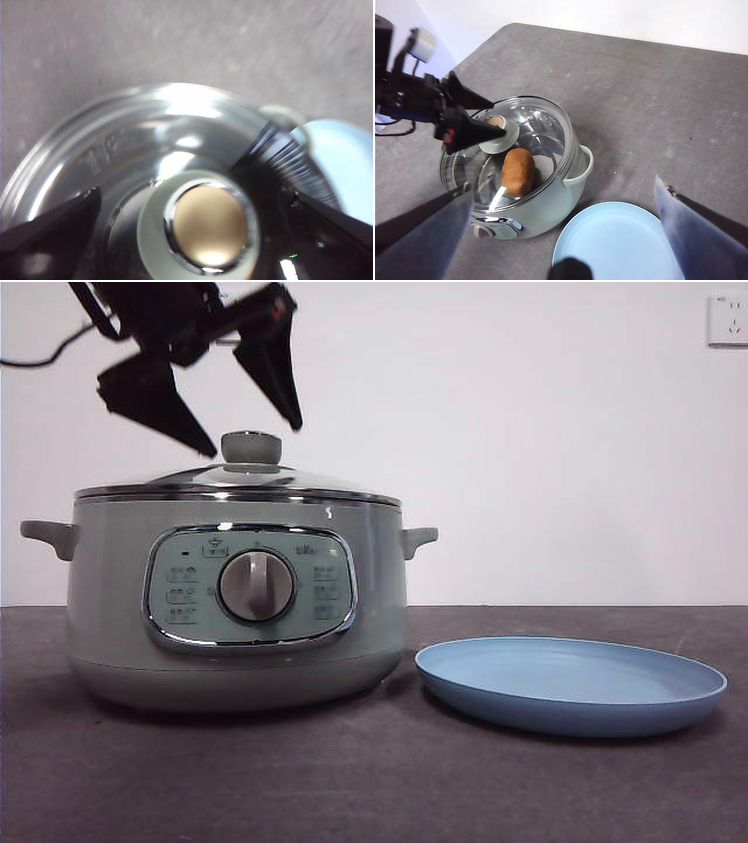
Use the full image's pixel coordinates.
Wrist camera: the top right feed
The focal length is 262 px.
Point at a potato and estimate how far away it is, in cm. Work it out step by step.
Position in the image: (519, 170)
Opposite edges: (501, 172), (536, 172)
Apparent size = 536 − 501 = 35 px
Physical size ≈ 6.8 cm
Distance from the camera = focal length × physical size ÷ apparent size = 262 × 6.8 ÷ 35 = 50.9 cm
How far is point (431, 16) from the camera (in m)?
1.375
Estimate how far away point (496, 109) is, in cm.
52.0
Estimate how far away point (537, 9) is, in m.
0.931
